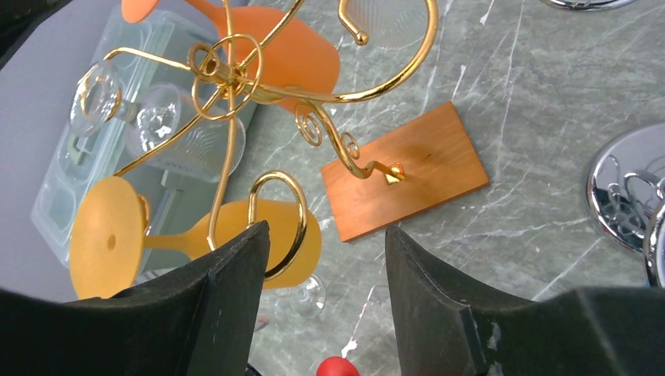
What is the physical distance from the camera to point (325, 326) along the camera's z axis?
49.6cm

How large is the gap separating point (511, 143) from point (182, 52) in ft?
1.59

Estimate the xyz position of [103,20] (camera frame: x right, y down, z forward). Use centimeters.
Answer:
(-40.3, -28.3, 57.5)

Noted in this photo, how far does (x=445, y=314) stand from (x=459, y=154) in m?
0.39

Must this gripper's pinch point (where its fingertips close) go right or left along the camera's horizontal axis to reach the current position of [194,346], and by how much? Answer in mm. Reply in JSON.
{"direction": "left", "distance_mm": 25}

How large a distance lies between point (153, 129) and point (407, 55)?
15.22 inches

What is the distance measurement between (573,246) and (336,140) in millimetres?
283

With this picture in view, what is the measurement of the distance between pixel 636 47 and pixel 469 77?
17.5 centimetres

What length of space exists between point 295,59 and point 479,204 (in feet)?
0.91

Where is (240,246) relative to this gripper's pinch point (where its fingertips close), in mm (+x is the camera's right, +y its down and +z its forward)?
(-26, 1, -39)

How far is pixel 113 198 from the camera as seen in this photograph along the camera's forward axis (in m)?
0.20

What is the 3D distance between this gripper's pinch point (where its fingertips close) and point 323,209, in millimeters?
386

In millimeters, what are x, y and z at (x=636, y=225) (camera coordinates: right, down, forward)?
(294, 38, 332)

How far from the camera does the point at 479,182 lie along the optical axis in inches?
16.11

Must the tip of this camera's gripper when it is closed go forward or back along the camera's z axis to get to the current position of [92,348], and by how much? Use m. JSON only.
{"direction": "back", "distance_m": 0.101}

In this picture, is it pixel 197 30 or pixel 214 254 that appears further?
pixel 197 30

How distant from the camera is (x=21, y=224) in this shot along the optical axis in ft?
1.90

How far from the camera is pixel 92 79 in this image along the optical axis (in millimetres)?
231

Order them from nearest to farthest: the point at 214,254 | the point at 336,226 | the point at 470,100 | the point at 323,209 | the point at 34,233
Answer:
the point at 214,254 → the point at 470,100 → the point at 336,226 → the point at 323,209 → the point at 34,233

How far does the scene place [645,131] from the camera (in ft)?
1.11

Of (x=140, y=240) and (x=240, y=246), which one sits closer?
(x=240, y=246)

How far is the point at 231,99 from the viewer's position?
8.06 inches

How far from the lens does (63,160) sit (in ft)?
1.78

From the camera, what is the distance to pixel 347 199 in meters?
0.50

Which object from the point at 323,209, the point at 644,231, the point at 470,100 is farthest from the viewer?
the point at 323,209

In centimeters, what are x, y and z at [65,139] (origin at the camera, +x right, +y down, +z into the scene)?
(-44.9, -7.8, 55.3)

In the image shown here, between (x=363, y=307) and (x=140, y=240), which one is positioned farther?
(x=363, y=307)
